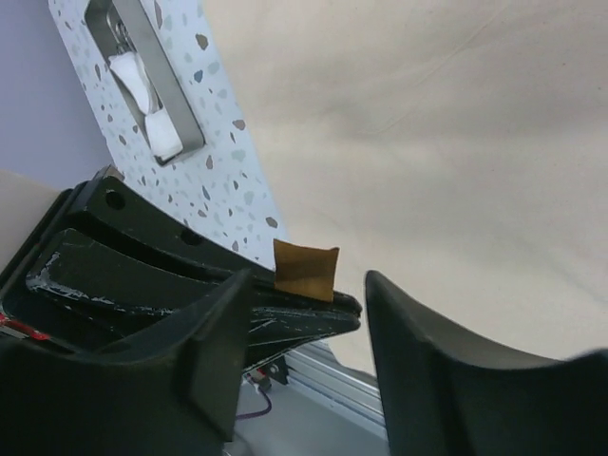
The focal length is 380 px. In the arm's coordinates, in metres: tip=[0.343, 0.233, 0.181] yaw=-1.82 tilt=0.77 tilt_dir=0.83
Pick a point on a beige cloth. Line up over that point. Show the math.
Beige cloth: pixel (431, 132)
Going straight down, the gripper lands at: (464, 165)
Error right in the picture ≈ -0.027 m
Error up in the picture ≈ 0.018 m
Picture right, in the arm's axes = (cos(yaw), sin(yaw)) = (cos(-1.82), sin(-1.82)) = (-0.247, -0.969)
Picture up, in the arm's axes = (-sin(yaw), cos(yaw)) = (0.969, -0.247)
Move = error right × picture right + error up × picture up = -0.027 × (-0.247, -0.969) + 0.018 × (0.969, -0.247) = (0.024, 0.022) m
New position = tip + move = (0.343, 0.233) + (0.024, 0.022) = (0.367, 0.255) m
Length of the move = √(0.024² + 0.022²) = 0.033 m
Lined up before moving (within 0.02 m)? 0.033 ≥ 0.02, so no
